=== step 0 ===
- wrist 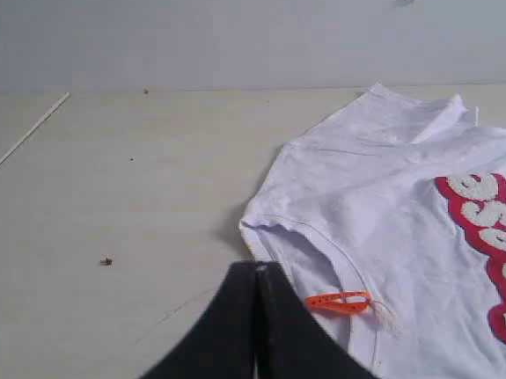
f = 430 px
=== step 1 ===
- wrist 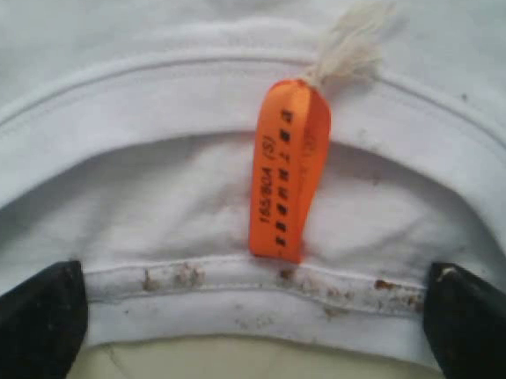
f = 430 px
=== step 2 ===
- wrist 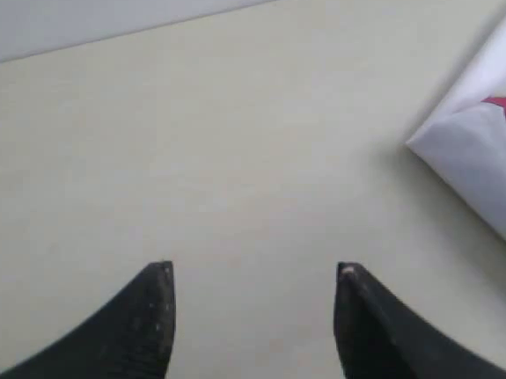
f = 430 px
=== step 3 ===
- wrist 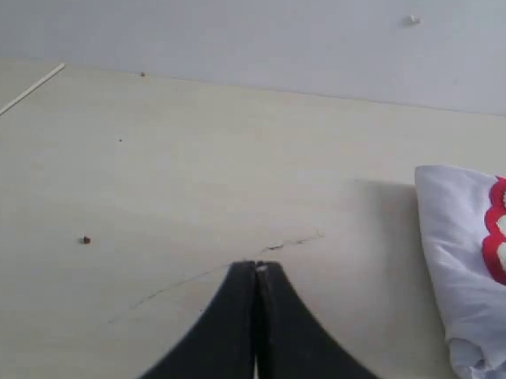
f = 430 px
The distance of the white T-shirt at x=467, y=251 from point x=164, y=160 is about 12 inches.
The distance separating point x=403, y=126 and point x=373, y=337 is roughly 15 inches.
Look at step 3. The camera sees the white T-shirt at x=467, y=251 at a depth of 14 inches.
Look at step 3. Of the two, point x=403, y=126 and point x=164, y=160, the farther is point x=403, y=126.
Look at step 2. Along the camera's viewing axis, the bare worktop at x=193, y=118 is 14 inches out.
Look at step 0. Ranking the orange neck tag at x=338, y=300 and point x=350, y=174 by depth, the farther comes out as point x=350, y=174.
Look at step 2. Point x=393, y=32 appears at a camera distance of 16 inches.
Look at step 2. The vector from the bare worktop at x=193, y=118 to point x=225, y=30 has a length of 4 inches.
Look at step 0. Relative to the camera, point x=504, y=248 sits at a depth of 14 inches.
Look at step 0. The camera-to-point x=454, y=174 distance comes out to 18 inches.
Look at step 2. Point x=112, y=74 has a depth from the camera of 14 inches.
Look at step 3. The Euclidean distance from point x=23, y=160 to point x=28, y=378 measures 10 inches.
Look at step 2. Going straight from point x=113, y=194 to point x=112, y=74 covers 4 inches.
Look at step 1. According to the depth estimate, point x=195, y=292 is 5 inches from the camera.
